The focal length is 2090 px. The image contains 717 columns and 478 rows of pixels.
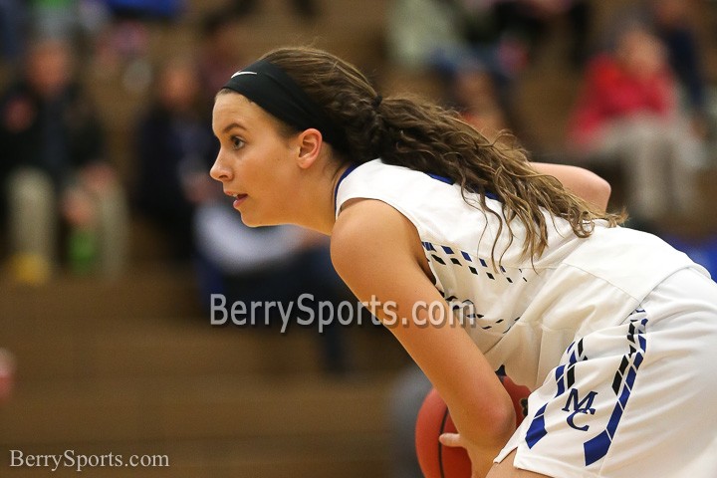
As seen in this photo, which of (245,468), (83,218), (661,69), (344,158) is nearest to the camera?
(344,158)

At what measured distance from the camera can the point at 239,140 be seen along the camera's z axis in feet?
18.9

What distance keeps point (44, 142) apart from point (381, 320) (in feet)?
35.3

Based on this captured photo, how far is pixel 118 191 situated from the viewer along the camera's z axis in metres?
16.2

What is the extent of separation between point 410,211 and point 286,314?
30.9 ft

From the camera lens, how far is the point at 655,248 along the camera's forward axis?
5340 millimetres

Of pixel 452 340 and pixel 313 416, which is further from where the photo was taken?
pixel 313 416

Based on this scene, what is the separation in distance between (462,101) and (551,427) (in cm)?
1152

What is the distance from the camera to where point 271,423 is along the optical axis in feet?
45.3

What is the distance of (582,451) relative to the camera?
16.4 feet

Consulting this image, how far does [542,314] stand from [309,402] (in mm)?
8635

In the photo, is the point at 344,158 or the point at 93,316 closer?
the point at 344,158

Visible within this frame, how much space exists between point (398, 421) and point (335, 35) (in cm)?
1193

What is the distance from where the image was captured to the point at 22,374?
13773 mm

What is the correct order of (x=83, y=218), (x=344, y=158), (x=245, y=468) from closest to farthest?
(x=344, y=158)
(x=245, y=468)
(x=83, y=218)

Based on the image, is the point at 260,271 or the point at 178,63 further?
the point at 178,63

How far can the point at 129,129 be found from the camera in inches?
707

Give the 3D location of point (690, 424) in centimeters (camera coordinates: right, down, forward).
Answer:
(79, 44, 496)

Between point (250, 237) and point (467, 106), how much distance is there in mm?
2363

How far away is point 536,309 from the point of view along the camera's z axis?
17.4 feet

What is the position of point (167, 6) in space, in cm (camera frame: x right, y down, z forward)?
(-190, -231, 2075)

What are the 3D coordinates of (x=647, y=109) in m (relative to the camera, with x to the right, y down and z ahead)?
(2.60, -1.17, 18.78)

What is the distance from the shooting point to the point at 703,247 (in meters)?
15.3
